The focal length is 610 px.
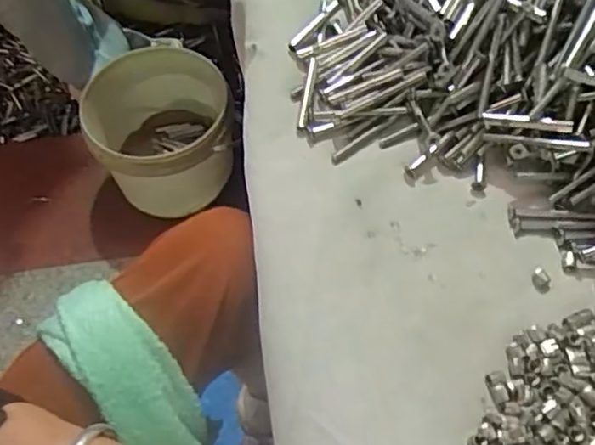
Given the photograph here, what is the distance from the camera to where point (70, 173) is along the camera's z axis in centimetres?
107.7

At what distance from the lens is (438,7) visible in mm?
506

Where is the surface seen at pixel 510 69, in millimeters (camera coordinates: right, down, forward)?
(170, -122, 488)

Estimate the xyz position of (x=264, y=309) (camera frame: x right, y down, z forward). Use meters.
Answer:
(-0.024, 0.064, 0.447)

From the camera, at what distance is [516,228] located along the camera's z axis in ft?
1.539

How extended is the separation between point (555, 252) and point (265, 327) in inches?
8.86

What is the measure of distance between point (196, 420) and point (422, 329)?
0.189 metres

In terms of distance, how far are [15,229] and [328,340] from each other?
798 mm

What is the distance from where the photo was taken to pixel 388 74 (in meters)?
0.512

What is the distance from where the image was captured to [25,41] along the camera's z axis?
3.358 feet

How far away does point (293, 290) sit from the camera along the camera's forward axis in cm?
44.7

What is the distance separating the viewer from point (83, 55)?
1.095 metres

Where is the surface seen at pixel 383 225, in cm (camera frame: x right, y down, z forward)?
(6.6, 0.2, 47.0)

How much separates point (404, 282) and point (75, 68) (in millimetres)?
846

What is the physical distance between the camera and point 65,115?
1.255 metres

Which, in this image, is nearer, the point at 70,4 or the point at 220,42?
the point at 70,4

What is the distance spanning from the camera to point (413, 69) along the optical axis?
0.505m

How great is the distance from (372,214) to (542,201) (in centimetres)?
13.5

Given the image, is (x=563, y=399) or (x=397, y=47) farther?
(x=397, y=47)

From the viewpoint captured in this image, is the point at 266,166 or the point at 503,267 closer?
the point at 503,267

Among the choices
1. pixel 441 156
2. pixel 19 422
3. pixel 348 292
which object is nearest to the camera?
pixel 19 422

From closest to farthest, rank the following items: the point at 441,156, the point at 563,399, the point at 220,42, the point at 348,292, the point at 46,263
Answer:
the point at 563,399, the point at 348,292, the point at 441,156, the point at 46,263, the point at 220,42

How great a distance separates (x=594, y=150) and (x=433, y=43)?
0.148m
